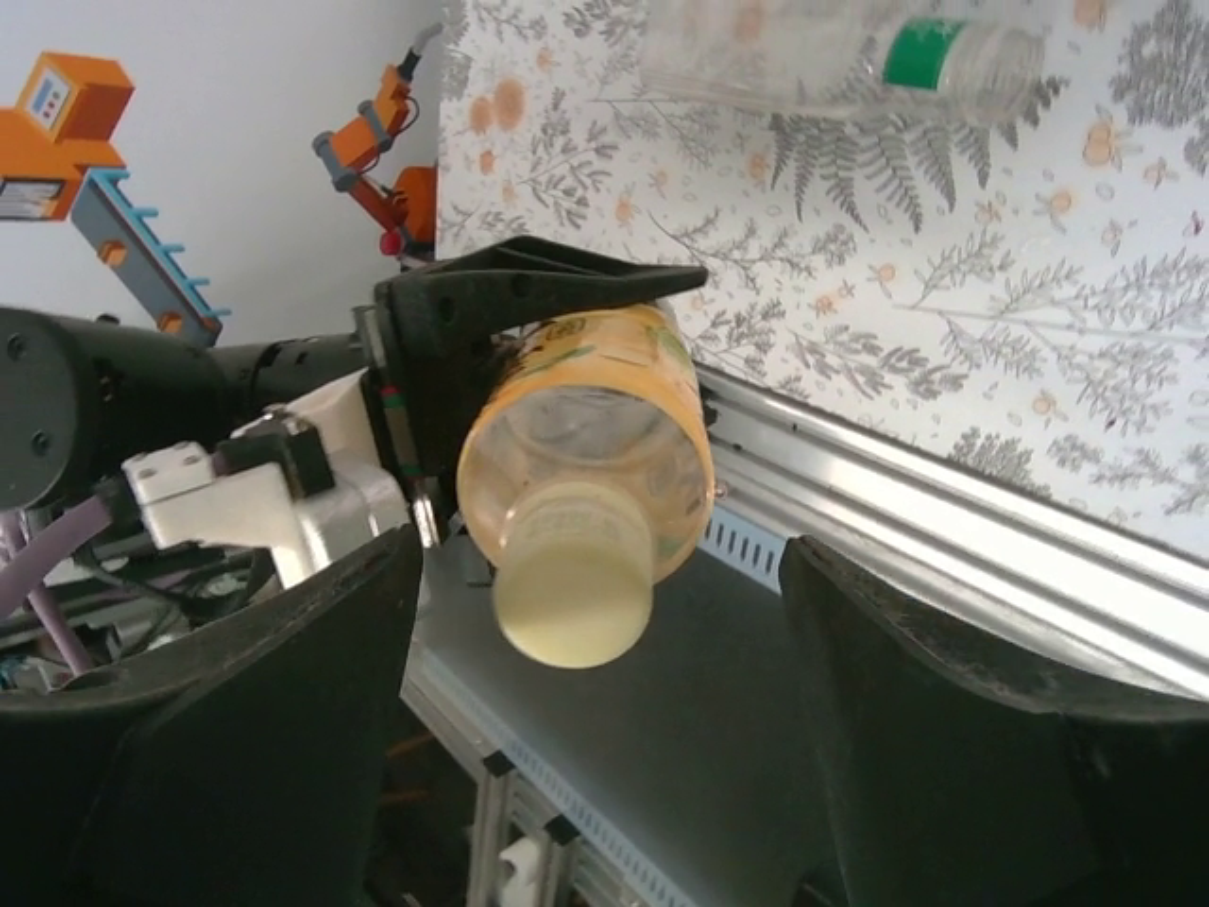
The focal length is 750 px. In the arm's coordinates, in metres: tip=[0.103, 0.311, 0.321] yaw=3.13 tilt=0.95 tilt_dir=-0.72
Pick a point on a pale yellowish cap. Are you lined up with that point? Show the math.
Pale yellowish cap: at (577, 601)
Where the gripper would land, going straight down: (599, 546)
Gap right in the image ≈ 0.009 m, after correcting for the viewing angle (in raw pixels, the point is left of the landing spot)
Gap up in the image ≈ -0.003 m
Image right, in the arm's axes = (cos(yaw), sin(yaw)) = (cos(3.13), sin(3.13)) = (-1.000, 0.012)
Image up, in the arm's axes = (-sin(yaw), cos(yaw)) = (-0.012, -1.000)
Move = gap right · image right + gap up · image up = 0.009 · (-1.000, 0.012) + (-0.003) · (-0.012, -1.000) = (-0.009, 0.003) m
New position = tip + move = (0.103, 0.311) + (-0.009, 0.003) = (0.094, 0.314) m
Length of the move = √((-0.009)² + 0.003²) = 0.009 m
Lined up (within 0.02 m)? 0.009 < 0.02, so yes
